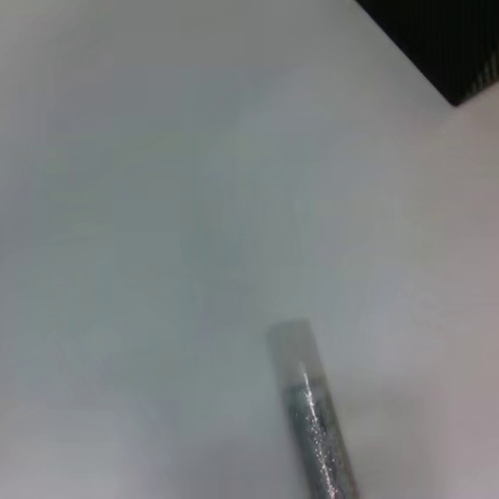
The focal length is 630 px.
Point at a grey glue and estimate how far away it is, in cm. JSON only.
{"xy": [315, 417], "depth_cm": 20.8}
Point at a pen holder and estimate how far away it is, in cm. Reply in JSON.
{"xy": [461, 43], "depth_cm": 21.7}
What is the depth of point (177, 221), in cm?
23.3
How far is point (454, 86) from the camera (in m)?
0.232
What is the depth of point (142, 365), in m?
0.217
